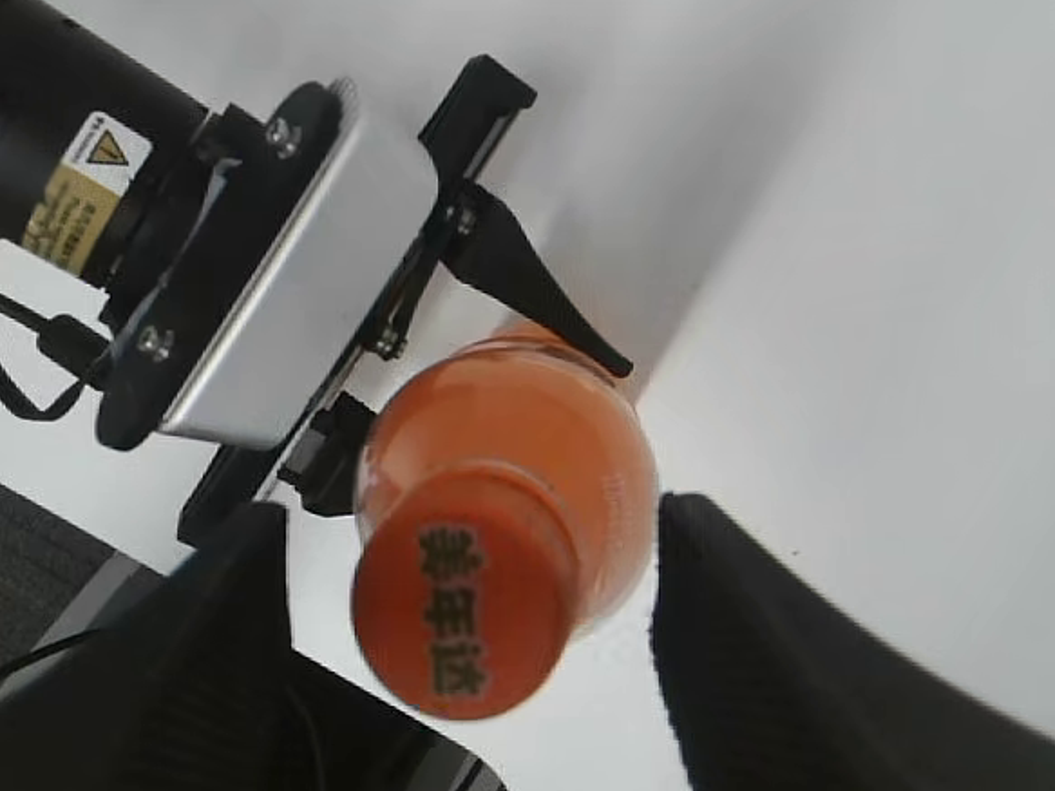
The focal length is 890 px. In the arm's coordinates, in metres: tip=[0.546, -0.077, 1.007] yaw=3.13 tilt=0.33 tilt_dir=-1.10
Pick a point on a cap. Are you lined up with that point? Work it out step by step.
Cap: at (464, 603)
Where the gripper would land: (473, 567)
Gap right in the picture ≈ 0.001 m
Gap up in the picture ≈ -0.001 m
Picture right, in the arm's axes = (cos(yaw), sin(yaw)) = (cos(3.13), sin(3.13)) = (-1.000, 0.012)
Picture up, in the arm's axes = (-sin(yaw), cos(yaw)) = (-0.012, -1.000)
Move = gap right * picture right + gap up * picture up = 0.001 * (-1.000, 0.012) + (-0.001) * (-0.012, -1.000) = (-0.001, 0.001) m
Goal = tip + move = (0.546, -0.077) + (-0.001, 0.001) = (0.545, -0.076) m
Distance to move = sqrt((-0.001)^2 + 0.001^2) = 0.001 m
Lined up (within 0.02 m)? 0.001 < 0.02, so yes
